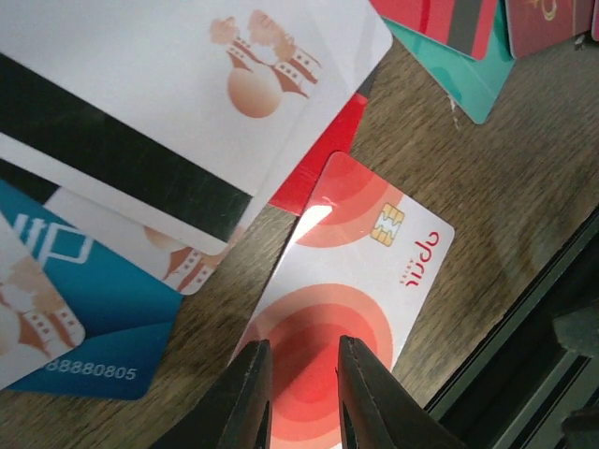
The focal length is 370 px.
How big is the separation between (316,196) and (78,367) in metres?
0.07

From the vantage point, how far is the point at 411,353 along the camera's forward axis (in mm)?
123

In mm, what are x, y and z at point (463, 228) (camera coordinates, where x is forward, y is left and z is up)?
(125, -55, 0)

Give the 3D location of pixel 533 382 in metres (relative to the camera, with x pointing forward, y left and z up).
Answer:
(0.159, -0.100, -0.068)

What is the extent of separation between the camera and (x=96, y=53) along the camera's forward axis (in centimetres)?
7.0

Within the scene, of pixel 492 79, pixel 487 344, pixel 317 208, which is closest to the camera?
pixel 317 208

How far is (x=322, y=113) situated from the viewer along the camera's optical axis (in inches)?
3.63

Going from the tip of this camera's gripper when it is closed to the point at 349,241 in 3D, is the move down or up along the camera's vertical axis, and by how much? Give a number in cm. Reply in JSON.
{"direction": "up", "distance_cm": 3.1}

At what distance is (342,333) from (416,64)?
8.1cm

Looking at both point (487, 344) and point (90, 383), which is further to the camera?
point (487, 344)

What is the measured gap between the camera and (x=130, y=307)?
8.1 cm

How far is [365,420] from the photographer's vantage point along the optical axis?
0.07m

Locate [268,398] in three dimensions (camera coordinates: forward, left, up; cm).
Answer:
(9.4, 0.9, -4.4)

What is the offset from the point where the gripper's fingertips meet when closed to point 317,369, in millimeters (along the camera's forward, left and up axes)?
(12, -4, -7)

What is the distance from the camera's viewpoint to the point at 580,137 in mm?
147

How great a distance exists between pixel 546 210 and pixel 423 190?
67mm

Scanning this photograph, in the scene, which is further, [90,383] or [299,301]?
[299,301]

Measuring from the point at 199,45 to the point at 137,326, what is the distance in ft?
0.21

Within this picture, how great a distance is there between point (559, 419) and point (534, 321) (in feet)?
0.15

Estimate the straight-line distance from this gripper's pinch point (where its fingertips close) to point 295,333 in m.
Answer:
0.009

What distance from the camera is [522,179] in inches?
5.32

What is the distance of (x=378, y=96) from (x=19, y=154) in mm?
84

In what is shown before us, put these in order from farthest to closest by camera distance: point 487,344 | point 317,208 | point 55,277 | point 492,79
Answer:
point 487,344 → point 492,79 → point 317,208 → point 55,277

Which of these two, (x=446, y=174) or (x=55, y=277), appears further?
(x=446, y=174)

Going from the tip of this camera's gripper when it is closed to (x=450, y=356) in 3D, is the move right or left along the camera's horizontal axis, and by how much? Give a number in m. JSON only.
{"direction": "right", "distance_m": 0.053}

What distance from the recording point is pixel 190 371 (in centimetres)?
9.0

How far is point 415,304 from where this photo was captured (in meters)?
0.12
